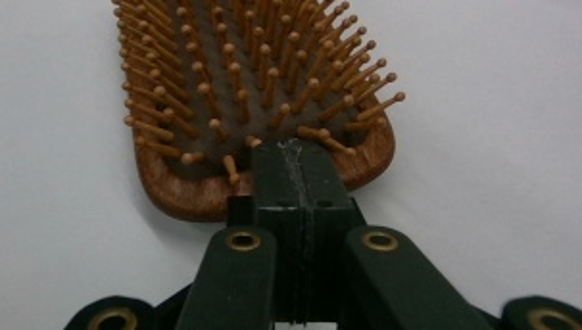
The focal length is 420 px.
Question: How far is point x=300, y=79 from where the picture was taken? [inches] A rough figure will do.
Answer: It's about 5 inches away.

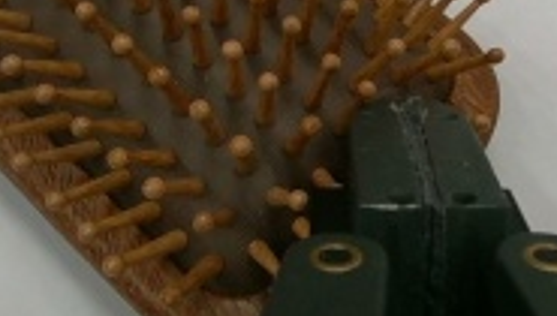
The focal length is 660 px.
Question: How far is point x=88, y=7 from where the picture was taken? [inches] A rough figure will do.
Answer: It's about 4 inches away.

